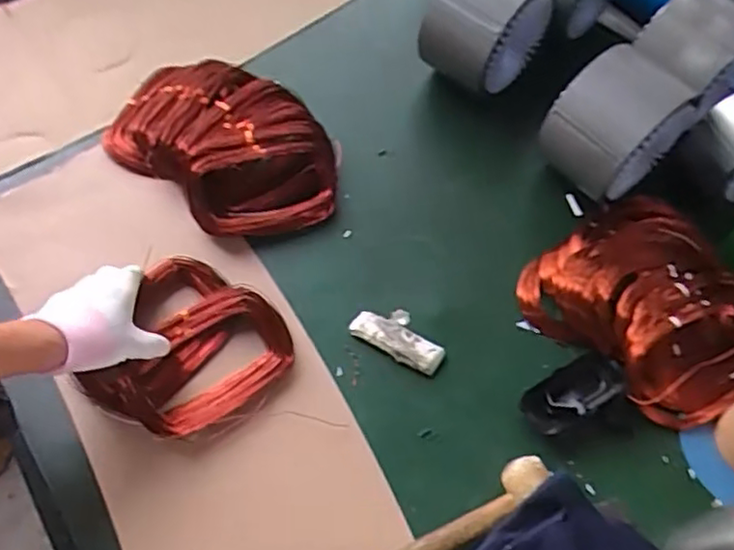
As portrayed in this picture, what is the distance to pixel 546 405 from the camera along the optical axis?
27.11 inches

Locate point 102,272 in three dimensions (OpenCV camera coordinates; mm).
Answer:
(-276, -3, 692)

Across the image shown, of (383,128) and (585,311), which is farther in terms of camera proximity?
(383,128)

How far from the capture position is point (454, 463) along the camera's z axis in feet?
2.185

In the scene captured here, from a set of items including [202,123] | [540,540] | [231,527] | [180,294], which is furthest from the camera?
[202,123]

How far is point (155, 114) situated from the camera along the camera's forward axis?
33.44 inches

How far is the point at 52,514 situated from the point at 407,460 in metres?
0.353

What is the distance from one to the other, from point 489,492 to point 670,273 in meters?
0.326

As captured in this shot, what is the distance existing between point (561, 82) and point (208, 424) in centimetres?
54.1

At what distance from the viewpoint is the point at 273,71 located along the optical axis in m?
1.105

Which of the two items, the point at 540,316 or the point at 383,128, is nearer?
the point at 540,316

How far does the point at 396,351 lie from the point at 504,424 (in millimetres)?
136

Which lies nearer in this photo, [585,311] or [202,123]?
[585,311]

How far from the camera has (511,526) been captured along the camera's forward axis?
23.62 inches

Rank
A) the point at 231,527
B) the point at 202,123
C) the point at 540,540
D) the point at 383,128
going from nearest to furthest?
the point at 540,540
the point at 231,527
the point at 202,123
the point at 383,128

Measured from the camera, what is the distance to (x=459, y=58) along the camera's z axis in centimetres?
87.7

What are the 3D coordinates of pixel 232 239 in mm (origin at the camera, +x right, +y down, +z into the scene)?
(-159, -41, 779)

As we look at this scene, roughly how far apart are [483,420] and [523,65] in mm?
498

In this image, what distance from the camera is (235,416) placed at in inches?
26.49

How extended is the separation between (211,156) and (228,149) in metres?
0.023

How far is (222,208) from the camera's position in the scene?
0.780 metres

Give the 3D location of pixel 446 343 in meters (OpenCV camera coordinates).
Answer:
(0.089, 0.077, 0.736)

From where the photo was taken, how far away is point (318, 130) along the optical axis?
2.660ft
